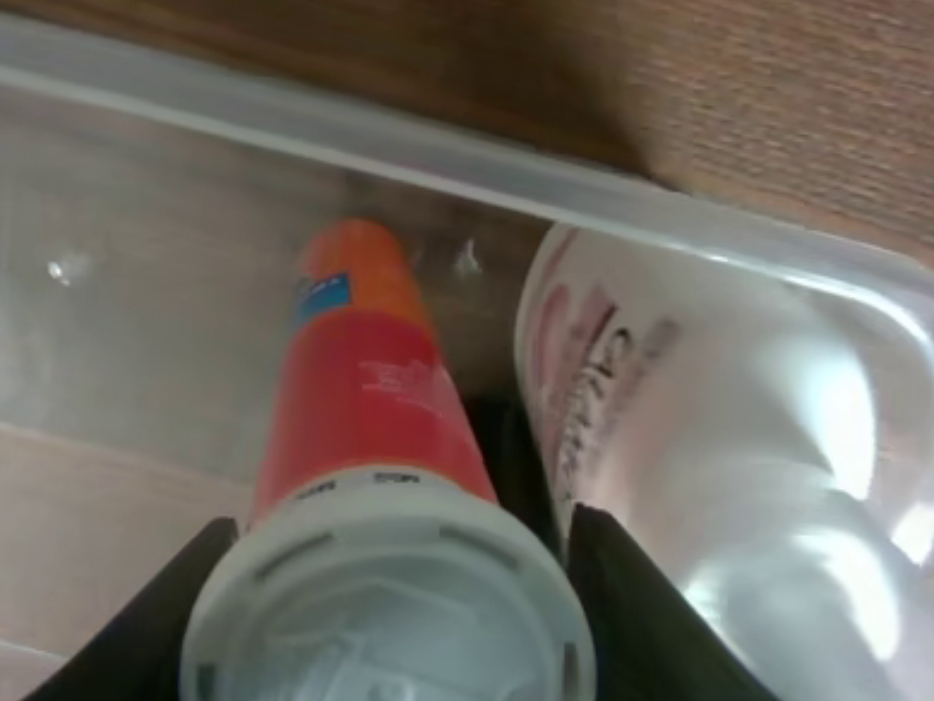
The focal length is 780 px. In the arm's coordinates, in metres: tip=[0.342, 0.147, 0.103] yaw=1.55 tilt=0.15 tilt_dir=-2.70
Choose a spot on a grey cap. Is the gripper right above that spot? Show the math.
Grey cap: at (380, 495)
Where the gripper would land: (406, 284)
Gap right in the image ≈ 0.002 m
Gap up in the image ≈ 0.020 m (measured in the arm's xy plane; from this camera angle, the point appears below the landing spot)
Image right, in the arm's axes = (cos(yaw), sin(yaw)) = (cos(1.55), sin(1.55)) = (0.021, 1.000)
Image up, in the arm's axes = (-sin(yaw), cos(yaw)) = (-1.000, 0.021)
Move = gap right × image right + gap up × image up = 0.002 × (0.021, 1.000) + 0.020 × (-1.000, 0.021) = (-0.020, 0.002) m
Target = tip + move = (0.342, 0.147) + (-0.020, 0.002) = (0.322, 0.149) m
Length of the move = √((-0.020)² + 0.002²) = 0.02010 m
Lined up (within 0.02 m)? 0.02010 ≥ 0.02, so no
